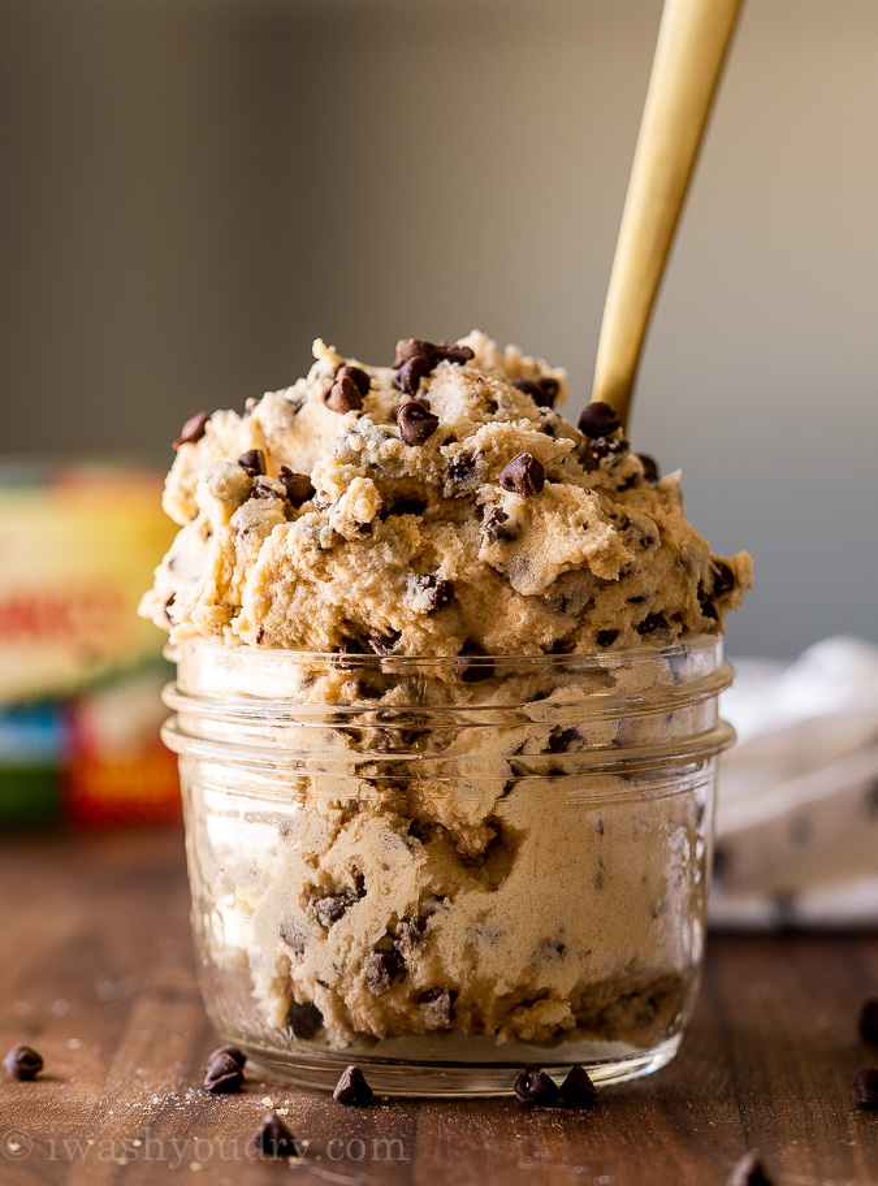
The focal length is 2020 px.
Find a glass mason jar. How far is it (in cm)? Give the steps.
Position in the image: (449, 856)
Edges: (187, 852), (706, 864)
Size in the image = sqrt((706 - 187)^2 + (864 - 852)^2) = 519 px
Real size: about 7.8 cm
Depth = focal length * real size / size in the image = 2020 * 7.8 / 519 = 30.4 cm
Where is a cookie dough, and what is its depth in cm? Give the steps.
Position in the image: (465, 795)
Edges: (397, 347), (496, 1039)
Size in the image = sqrt((496 - 397)^2 + (1039 - 347)^2) = 699 px
Real size: about 10.5 cm
Depth = focal length * real size / size in the image = 2020 * 10.5 / 699 = 30.3 cm
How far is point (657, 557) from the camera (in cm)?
30.6
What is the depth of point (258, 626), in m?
0.30
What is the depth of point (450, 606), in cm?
29.7
